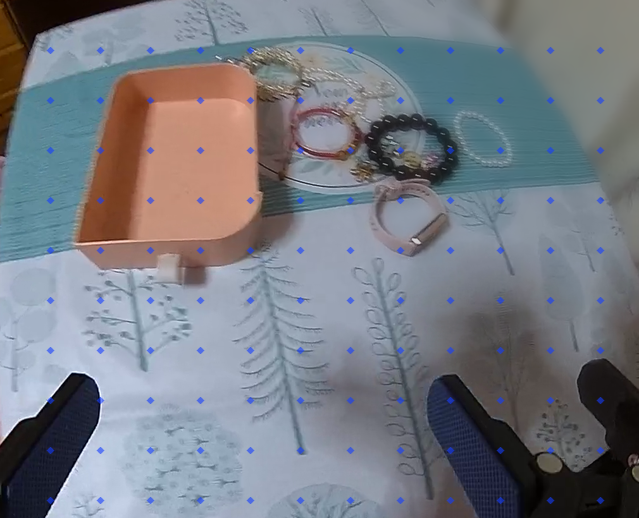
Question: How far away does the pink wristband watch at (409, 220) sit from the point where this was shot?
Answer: Roughly 12.8 inches

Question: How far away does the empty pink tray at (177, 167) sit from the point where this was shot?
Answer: Roughly 12.3 inches

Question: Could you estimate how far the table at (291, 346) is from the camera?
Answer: Roughly 10.8 inches

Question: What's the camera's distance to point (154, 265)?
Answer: Roughly 10.7 inches

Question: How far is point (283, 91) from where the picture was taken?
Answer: Roughly 14.1 inches

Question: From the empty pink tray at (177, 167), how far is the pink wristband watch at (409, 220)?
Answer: Roughly 8.0 inches

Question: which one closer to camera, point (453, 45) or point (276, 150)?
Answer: Point (276, 150)

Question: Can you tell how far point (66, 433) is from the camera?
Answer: Roughly 3.0 inches

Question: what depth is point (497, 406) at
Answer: Roughly 10.9 inches

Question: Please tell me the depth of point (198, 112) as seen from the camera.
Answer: Roughly 13.3 inches

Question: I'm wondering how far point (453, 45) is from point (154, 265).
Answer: Roughly 17.8 inches

